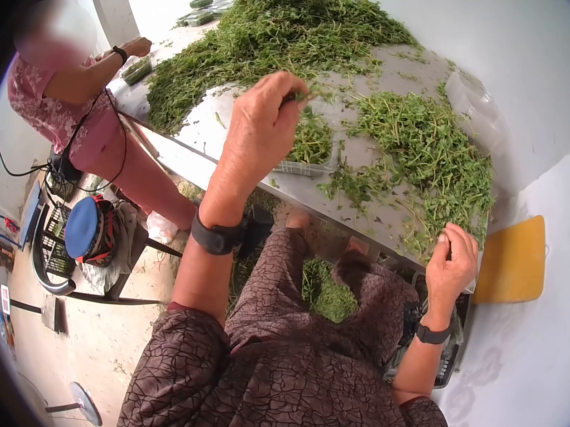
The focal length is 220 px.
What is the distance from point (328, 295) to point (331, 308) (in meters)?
0.07

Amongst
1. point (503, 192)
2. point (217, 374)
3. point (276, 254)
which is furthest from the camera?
point (503, 192)

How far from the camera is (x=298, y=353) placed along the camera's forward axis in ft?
0.88

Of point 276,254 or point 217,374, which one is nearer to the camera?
point 217,374

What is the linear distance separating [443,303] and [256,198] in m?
0.85

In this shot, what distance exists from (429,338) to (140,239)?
0.88m

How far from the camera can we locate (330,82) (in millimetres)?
422

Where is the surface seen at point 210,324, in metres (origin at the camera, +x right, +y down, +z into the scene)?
(-0.091, 0.129, 0.225)

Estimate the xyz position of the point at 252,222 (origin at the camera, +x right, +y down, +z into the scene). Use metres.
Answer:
(-0.038, 0.010, 0.250)

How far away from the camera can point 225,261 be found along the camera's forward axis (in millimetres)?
247

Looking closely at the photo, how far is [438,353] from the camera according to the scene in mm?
233

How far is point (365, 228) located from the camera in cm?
30.1

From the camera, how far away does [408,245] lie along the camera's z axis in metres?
0.29

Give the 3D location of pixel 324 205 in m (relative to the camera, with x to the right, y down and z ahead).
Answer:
(0.058, -0.012, 0.316)

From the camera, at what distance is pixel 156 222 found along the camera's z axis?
1.02m

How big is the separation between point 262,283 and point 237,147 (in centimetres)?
32.8

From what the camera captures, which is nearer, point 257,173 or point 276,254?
point 257,173

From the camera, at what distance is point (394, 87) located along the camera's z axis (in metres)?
0.41

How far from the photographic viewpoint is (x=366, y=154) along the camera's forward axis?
35.2 cm

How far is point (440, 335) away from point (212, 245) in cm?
33.8

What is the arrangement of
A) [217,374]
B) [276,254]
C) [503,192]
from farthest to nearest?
1. [503,192]
2. [276,254]
3. [217,374]

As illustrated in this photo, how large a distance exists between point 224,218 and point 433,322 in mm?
316
